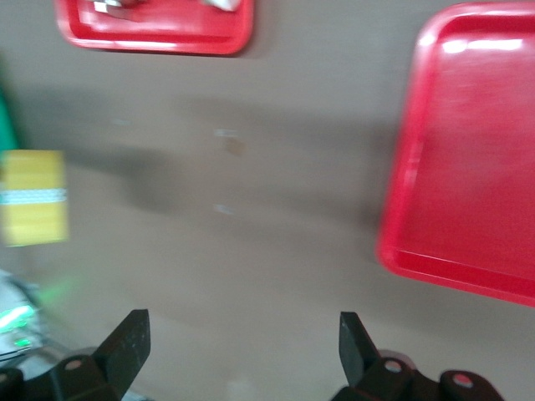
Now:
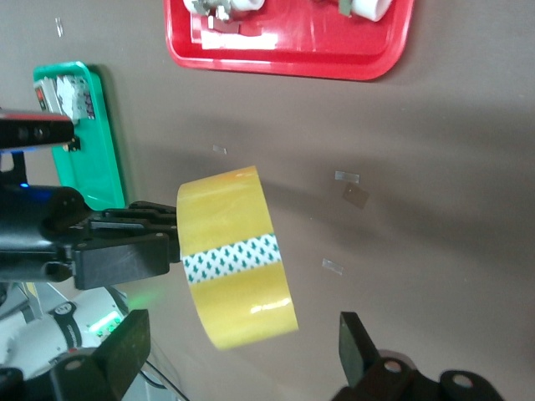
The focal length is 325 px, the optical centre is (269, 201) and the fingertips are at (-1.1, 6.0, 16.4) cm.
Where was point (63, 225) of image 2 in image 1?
out of view
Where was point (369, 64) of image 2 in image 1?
[228, 43]
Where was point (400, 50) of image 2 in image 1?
[249, 32]
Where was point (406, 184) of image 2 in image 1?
[269, 133]
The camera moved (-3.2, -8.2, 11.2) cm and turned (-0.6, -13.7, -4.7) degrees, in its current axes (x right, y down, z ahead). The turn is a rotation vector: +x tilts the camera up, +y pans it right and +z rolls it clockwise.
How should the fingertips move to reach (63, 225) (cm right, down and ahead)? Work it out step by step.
In image 1: out of view, so can't triangulate
Depth ≈ 25.1 cm
Right of the camera ≈ -16.2 cm
Down from the camera ≈ 1.9 cm
Offset = (right, down, depth) - fingertips = (-16.2, 1.9, 25.1) - (-1.1, 6.0, 16.4) = (-15.1, -4.1, 8.7) cm
Would the fingertips close on that exact spot? no
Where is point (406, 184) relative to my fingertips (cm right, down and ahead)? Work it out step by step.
In image 1: (269, 133)
Lens distortion: small
Without the rotation = (269, 133) rotated by (0.6, 13.7, 4.7) degrees = (354, 131)
Shift in y = 131 - 184 = -53 px
Pixels from centre = 131 - 201 = -70 px
Depth = (focal length × move down - pixels from centre × move ahead) / shift = (325 × (-8.2) - (-70) × 11.2) / (-53) = (-2665 - (-784)) / (-53) = -1881 / (-53) = 35.5 cm
Right of the camera = (x - centre x) × depth / focal length = (406 - 269) × 35.5 / 325 = 15.0 cm
Down from the camera = (y - centre y) × depth / focal length = (184 - 201) × 35.5 / 325 = -1.9 cm
Offset = (right, down, depth) - fingertips = (15.0, -1.9, 35.5) - (-1.1, 6.0, 16.4) = (16.1, -7.9, 19.1) cm
Would the fingertips close on that exact spot? no
